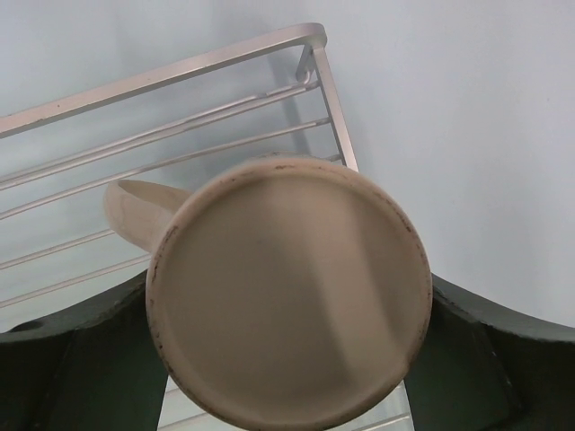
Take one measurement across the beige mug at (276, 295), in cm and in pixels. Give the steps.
Real size: about 7.5 cm
Edge pixels: (147, 316), (429, 272)
Size in pixels = sqrt((429 - 147)^2 + (316 - 272)^2) = 285 px
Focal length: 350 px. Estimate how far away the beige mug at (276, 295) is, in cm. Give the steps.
Depth = focal length * real size / size in pixels = 350 * 7.5 / 285 = 9.2 cm
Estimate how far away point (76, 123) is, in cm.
25.3
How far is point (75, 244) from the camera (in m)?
0.263
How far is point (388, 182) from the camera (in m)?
0.272
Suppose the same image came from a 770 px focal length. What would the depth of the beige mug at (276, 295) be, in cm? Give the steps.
Depth = focal length * real size / size in pixels = 770 * 7.5 / 285 = 20.3 cm
